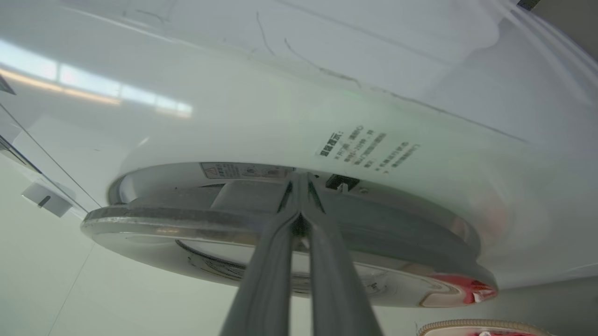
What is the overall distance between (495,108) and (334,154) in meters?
0.086

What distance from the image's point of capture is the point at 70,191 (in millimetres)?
227

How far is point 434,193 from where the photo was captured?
0.489ft

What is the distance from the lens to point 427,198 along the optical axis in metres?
0.154

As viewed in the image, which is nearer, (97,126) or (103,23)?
(103,23)

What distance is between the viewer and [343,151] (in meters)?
0.127

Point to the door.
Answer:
(187, 219)

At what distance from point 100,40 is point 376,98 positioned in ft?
0.372

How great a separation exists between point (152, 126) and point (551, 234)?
1.020 feet

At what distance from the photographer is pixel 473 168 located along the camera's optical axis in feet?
0.418

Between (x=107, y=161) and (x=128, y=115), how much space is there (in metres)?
0.068

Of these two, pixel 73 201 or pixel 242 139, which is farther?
pixel 73 201

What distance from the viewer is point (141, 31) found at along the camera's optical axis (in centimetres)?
8.4

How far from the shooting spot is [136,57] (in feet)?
0.305

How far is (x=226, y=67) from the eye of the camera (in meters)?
0.093

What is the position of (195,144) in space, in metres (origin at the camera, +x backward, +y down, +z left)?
(-0.136, -0.011, 0.060)

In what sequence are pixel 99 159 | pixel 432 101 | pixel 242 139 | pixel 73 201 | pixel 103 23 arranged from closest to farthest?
pixel 103 23
pixel 432 101
pixel 242 139
pixel 99 159
pixel 73 201

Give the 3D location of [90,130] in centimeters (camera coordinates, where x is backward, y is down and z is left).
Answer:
(-13.6, -2.0, 12.4)
